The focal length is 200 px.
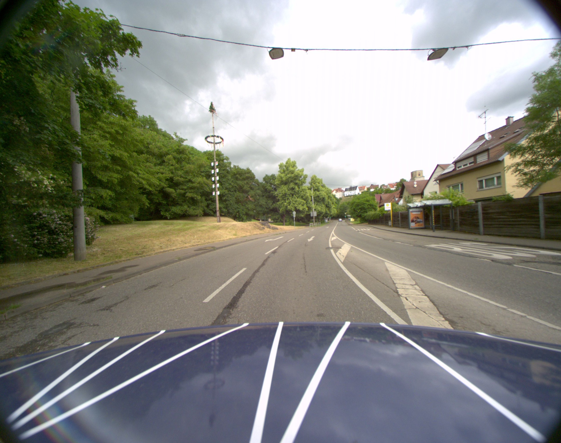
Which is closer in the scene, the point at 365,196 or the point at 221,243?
the point at 221,243

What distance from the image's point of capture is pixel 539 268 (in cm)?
591

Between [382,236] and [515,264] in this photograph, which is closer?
[515,264]

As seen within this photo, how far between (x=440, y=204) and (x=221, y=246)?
61.4ft

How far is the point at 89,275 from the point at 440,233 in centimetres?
2067

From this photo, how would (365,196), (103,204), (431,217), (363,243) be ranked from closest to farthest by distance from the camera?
1. (363,243)
2. (103,204)
3. (431,217)
4. (365,196)

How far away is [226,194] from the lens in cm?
4352

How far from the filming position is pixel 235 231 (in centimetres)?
2224

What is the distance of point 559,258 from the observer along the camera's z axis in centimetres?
678

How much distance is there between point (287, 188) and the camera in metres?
42.4

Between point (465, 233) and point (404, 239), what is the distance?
4.22m

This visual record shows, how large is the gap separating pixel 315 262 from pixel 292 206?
112ft

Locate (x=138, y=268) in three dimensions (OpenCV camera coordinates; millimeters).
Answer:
(-5379, 1706, 7426)

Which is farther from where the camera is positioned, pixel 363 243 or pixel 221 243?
pixel 221 243

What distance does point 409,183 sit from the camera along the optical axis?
160ft

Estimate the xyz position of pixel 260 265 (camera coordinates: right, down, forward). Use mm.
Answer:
(-831, 1658, 7807)

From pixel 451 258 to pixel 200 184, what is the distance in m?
35.0

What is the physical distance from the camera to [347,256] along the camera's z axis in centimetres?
894

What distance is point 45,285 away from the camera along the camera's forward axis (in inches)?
220

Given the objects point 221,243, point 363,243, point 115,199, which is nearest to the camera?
point 363,243

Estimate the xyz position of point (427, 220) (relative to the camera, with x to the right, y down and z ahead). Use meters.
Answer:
(14.96, -0.29, 20.22)

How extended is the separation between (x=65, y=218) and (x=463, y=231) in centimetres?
2399

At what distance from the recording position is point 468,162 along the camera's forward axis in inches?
959
